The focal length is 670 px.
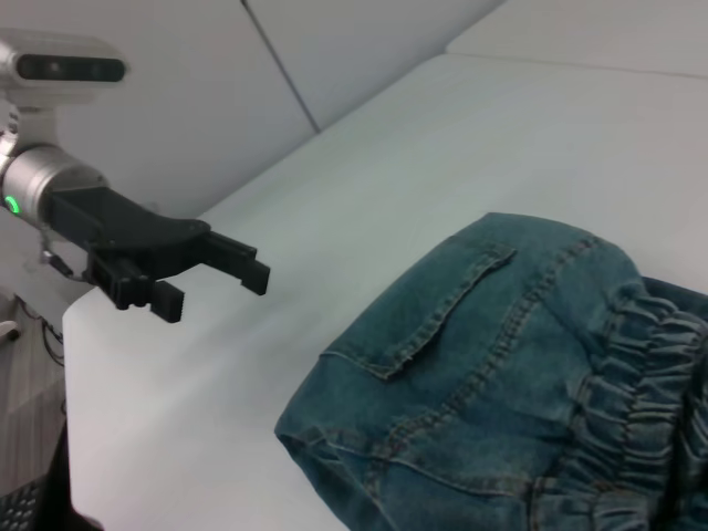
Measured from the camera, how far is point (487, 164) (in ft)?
1.970

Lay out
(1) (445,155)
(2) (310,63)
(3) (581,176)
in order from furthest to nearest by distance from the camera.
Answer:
(2) (310,63) > (1) (445,155) > (3) (581,176)

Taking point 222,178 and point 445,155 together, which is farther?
point 222,178

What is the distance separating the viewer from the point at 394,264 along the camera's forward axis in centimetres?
54.4

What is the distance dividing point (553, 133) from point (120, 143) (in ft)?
1.646

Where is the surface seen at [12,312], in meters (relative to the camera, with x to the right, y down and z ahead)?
(-1.574, 0.206, 3.055)

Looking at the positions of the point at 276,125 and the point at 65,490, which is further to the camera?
the point at 276,125

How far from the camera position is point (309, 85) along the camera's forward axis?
2.826 ft

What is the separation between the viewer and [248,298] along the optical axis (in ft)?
2.038

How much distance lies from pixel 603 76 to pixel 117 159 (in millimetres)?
548

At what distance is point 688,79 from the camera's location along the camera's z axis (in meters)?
0.547

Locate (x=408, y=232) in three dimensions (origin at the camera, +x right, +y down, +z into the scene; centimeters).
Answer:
(4.1, -2.9, 57.2)

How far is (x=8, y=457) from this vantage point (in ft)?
6.781

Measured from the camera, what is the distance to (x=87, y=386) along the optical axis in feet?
2.090

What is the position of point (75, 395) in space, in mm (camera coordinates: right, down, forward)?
(-269, 121, 636)

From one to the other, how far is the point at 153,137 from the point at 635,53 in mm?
539

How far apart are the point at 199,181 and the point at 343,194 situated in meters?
0.246

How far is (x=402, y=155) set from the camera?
707mm

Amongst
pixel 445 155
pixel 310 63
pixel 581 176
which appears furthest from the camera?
pixel 310 63

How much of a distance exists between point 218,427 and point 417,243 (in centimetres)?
21.2

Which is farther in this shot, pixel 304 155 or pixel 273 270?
pixel 304 155

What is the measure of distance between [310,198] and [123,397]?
28.3cm

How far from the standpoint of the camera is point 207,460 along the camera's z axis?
462 mm
